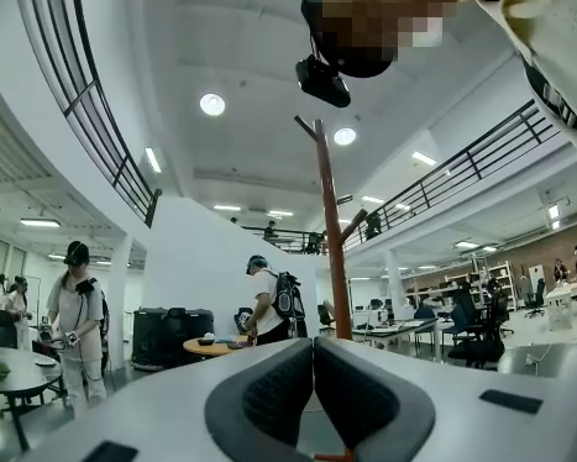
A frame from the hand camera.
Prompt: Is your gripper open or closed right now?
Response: Nearly closed, tips together

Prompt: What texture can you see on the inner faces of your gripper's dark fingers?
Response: They have a fine, textured grid-like pattern.

Prompt: Depth estimate for the spot at 331,224, please. Tell me briefly.
Response: The depth at the spot at 331,224 is 0.44 meters.

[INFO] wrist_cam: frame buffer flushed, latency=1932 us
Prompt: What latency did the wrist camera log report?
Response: 1932 us

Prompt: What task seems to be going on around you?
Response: People wearing headgear and backpacks seem to be working at tables in a large open room, perhaps recording handling tasks.

